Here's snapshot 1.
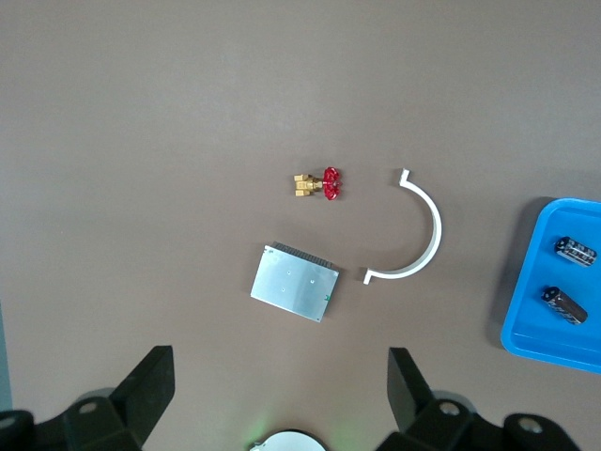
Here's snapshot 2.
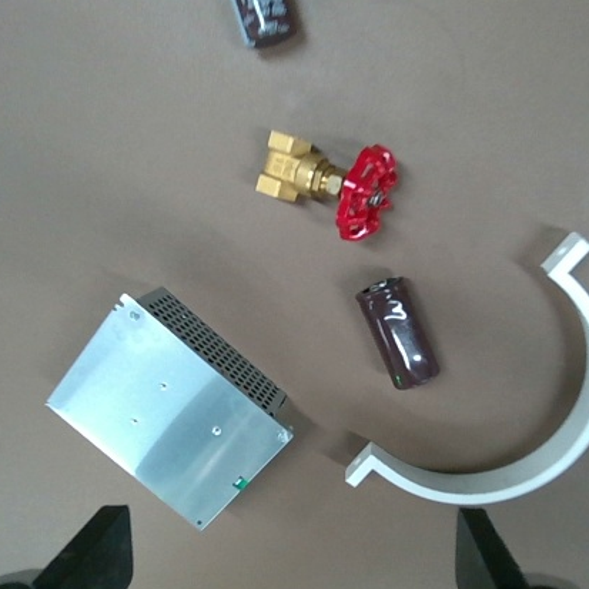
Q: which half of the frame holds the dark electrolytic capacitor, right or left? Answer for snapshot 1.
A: right
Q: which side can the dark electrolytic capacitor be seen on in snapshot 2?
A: right
